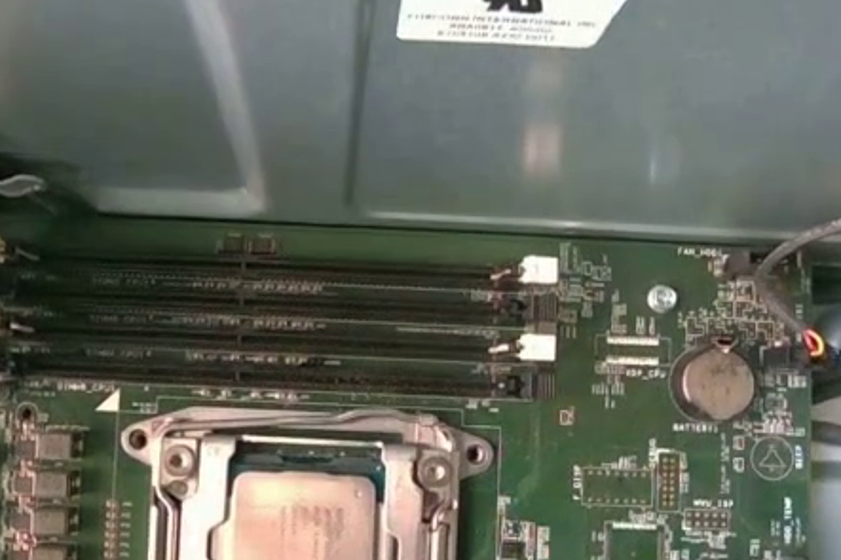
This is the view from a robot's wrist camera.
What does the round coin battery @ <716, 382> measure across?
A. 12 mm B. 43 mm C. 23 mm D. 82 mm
C. 23 mm
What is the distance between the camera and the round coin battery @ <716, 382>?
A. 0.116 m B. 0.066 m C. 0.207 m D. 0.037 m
C. 0.207 m
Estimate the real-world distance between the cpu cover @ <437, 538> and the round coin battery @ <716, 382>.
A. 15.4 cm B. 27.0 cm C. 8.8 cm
C. 8.8 cm
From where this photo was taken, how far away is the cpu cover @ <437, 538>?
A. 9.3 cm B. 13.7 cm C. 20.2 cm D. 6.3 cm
C. 20.2 cm
